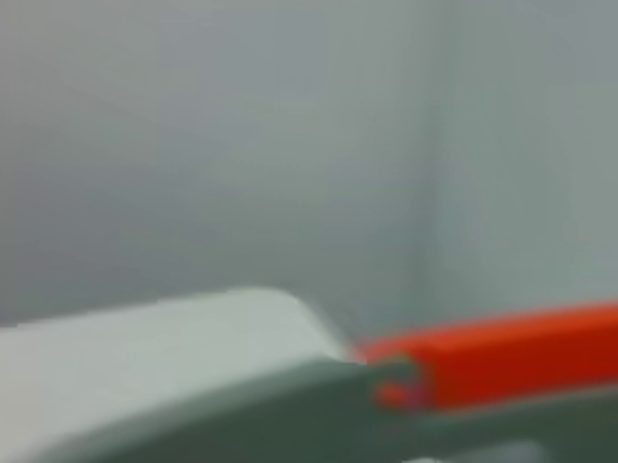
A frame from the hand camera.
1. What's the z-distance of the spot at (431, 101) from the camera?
0.763 m
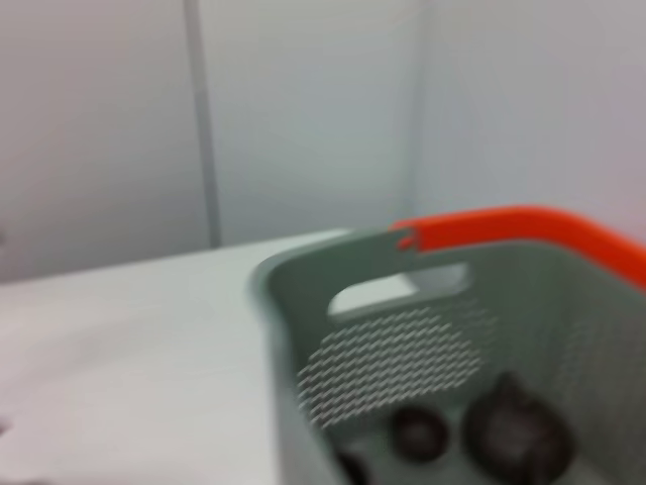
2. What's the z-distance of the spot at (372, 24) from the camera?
0.732 m
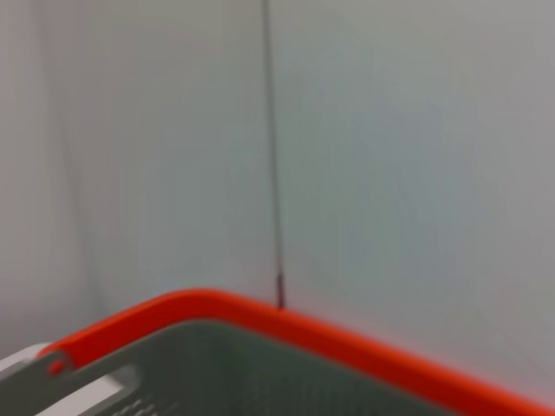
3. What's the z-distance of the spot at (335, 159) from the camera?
0.347 m
